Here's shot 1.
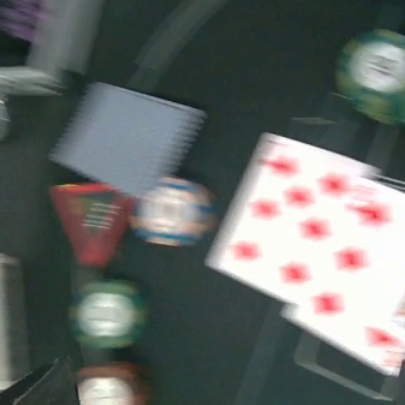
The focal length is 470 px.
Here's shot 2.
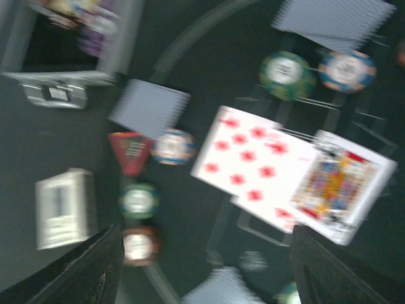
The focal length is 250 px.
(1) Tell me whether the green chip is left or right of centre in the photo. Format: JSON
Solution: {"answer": "right"}
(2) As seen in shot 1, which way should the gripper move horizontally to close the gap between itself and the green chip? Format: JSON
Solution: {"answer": "right"}
